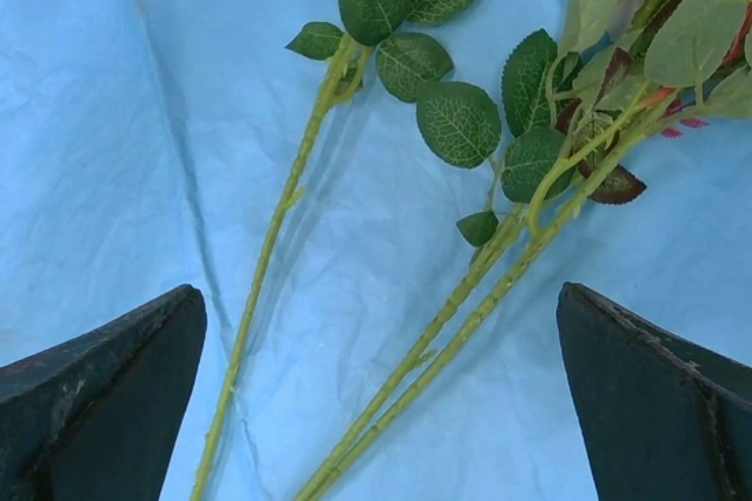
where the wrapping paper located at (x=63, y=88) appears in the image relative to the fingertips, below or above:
above
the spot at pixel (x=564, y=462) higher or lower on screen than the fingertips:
lower
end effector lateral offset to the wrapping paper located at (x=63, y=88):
7.2 inches to the left
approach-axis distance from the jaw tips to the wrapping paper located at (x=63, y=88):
7.4 inches
